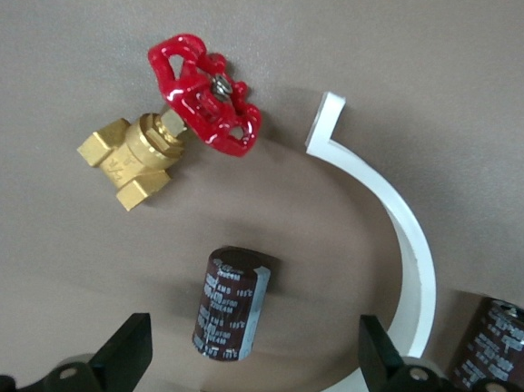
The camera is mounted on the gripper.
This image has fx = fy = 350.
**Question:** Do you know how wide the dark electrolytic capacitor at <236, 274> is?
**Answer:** 3 cm

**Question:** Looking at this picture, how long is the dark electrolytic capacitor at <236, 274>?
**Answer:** 5 cm

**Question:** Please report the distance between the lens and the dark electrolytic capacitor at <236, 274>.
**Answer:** 15 cm

